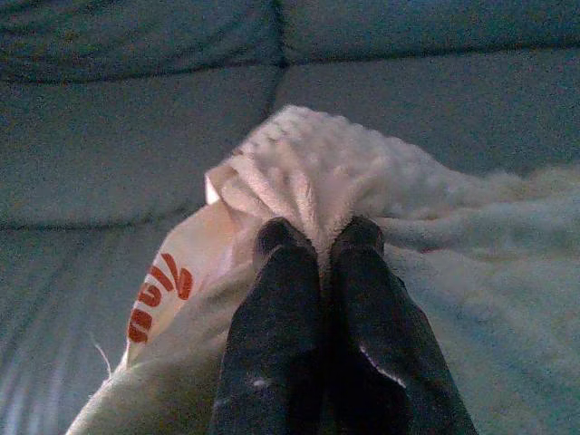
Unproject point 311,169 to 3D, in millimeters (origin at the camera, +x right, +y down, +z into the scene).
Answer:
(6, -16, 124)

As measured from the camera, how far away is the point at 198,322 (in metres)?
0.088

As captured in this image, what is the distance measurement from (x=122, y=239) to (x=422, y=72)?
391 millimetres

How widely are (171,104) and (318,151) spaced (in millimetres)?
423

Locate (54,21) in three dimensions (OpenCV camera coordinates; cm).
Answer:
(-34.1, -28.0, 52.6)

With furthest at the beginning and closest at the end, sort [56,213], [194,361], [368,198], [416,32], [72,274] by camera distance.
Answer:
[416,32] > [56,213] > [72,274] > [368,198] > [194,361]

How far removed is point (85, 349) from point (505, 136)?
15.85 inches

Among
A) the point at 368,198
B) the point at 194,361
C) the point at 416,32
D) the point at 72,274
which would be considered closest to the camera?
the point at 194,361

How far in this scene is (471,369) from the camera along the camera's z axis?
3.10 inches

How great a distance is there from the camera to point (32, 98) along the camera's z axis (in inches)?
22.60

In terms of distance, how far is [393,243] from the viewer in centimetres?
11.2

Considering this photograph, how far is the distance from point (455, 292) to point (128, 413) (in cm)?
7.8

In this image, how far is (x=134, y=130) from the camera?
18.54 inches

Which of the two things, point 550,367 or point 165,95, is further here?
point 165,95

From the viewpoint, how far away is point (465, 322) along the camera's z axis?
0.088m

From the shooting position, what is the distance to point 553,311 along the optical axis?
0.099 meters

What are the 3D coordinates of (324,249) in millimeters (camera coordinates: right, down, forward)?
(7, 8, 89)

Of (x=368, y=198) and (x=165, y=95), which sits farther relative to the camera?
(x=165, y=95)

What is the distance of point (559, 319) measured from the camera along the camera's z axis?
97 mm

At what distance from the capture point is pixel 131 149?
446 mm

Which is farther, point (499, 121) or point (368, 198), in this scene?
point (499, 121)

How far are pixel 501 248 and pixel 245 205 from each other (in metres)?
0.087

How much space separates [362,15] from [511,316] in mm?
499
